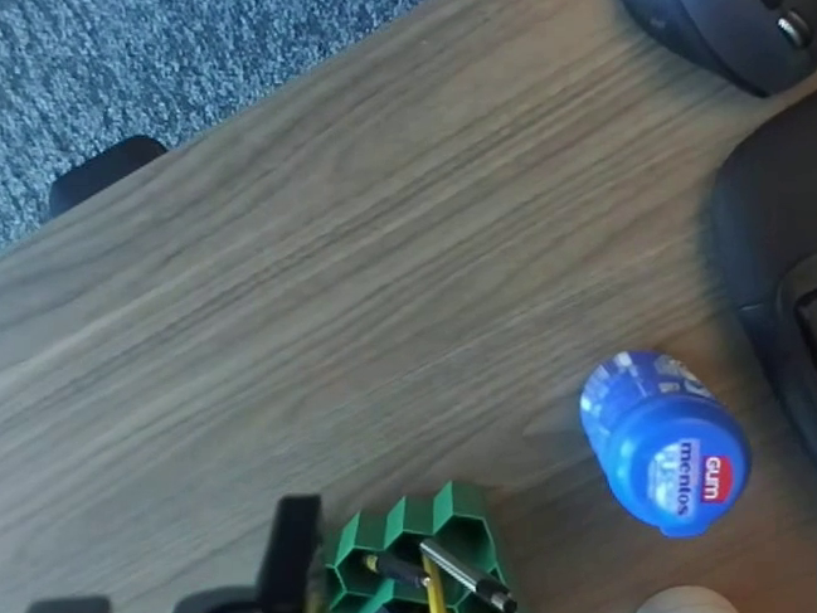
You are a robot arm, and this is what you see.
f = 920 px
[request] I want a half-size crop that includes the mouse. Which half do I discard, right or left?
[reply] Left.
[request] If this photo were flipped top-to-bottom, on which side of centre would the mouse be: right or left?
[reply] Right.
